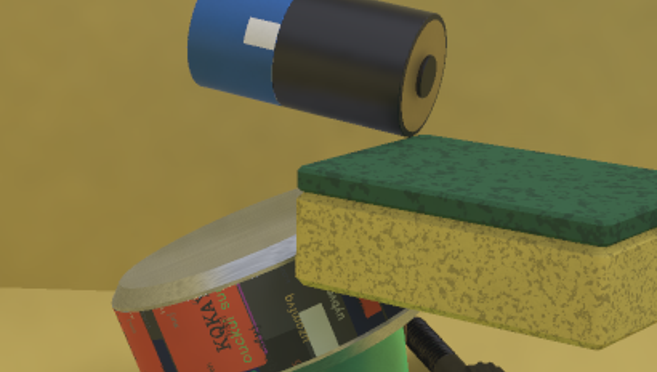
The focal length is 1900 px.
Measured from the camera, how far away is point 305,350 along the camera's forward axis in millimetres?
480

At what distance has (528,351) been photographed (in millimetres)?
630

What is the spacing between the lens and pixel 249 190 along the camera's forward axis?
63.6cm

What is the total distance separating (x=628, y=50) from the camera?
61.0 centimetres

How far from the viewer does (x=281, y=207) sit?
20.89 inches

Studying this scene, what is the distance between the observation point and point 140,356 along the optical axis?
1.656ft

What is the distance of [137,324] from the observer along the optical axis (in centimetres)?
49.7

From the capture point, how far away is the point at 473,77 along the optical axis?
616 millimetres
